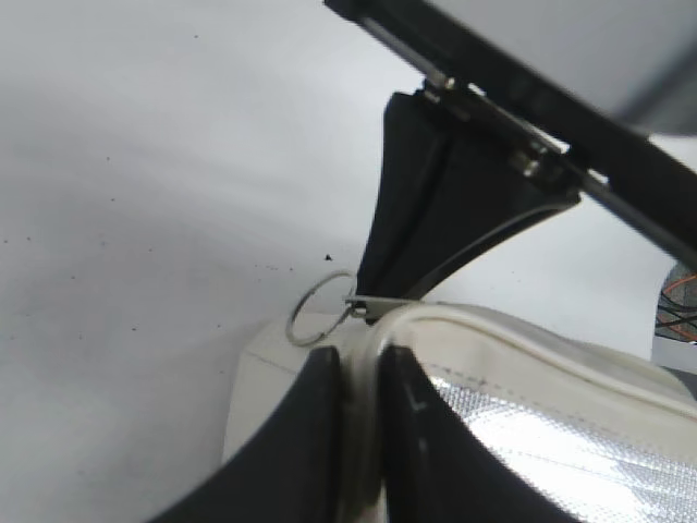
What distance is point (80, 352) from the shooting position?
23.6 centimetres

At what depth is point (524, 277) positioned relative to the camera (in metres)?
0.296

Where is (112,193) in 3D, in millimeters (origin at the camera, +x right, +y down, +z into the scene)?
(-109, -23, 250)

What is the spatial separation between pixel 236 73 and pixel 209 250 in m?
0.092

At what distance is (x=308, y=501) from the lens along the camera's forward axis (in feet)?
0.215

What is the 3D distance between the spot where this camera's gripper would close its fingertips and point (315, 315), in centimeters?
14.3

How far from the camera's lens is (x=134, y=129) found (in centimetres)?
25.7

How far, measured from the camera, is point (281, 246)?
0.869 feet

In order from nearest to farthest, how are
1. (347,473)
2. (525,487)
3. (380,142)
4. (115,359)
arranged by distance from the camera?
(525,487), (347,473), (115,359), (380,142)

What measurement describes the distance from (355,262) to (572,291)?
12.7 cm

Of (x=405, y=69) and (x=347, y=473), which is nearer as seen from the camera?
(x=347, y=473)

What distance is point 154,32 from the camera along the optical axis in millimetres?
267

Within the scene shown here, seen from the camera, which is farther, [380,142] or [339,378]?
[380,142]

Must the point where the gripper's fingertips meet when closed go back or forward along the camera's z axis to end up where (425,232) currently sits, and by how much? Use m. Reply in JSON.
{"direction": "forward", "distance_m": 0.026}

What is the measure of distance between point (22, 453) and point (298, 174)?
17.2 centimetres

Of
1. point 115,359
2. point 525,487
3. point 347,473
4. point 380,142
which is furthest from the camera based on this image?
point 380,142

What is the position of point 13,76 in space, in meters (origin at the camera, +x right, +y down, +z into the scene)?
(-0.153, -0.076, 0.248)

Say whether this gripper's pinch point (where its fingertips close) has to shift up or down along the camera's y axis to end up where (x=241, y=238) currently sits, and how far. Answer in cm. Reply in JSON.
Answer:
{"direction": "up", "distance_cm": 3.8}

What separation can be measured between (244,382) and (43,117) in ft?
0.501

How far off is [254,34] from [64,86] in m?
0.095

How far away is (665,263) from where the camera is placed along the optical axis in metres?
0.321

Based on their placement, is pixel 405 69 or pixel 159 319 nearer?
pixel 159 319

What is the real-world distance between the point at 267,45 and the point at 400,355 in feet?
0.715

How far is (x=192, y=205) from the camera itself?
258 mm

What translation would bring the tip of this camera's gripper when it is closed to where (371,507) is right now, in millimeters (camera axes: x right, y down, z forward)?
(2, 14, -20)

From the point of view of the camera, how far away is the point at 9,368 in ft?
0.749

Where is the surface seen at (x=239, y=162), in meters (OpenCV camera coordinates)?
(-0.054, -0.040, 0.266)
